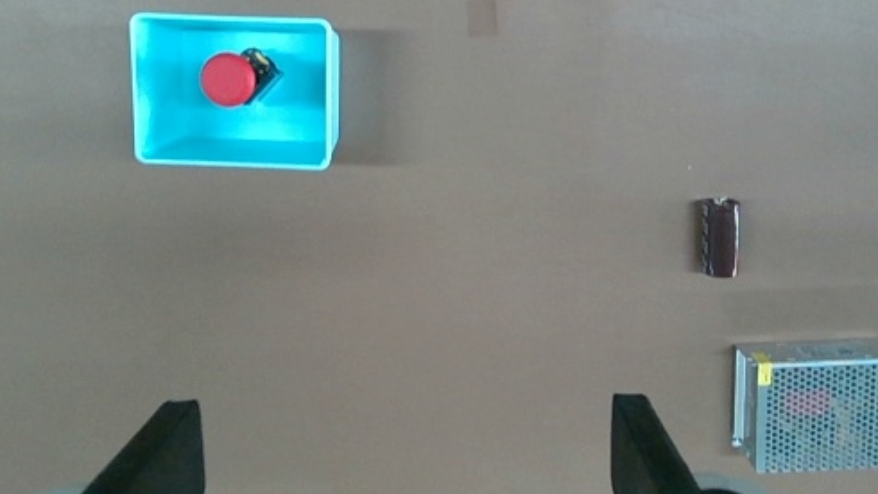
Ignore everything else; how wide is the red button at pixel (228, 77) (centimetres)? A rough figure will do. 4 cm.
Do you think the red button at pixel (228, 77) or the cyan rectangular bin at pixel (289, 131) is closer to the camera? The red button.
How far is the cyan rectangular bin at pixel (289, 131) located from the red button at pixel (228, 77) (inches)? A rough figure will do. 4 in.
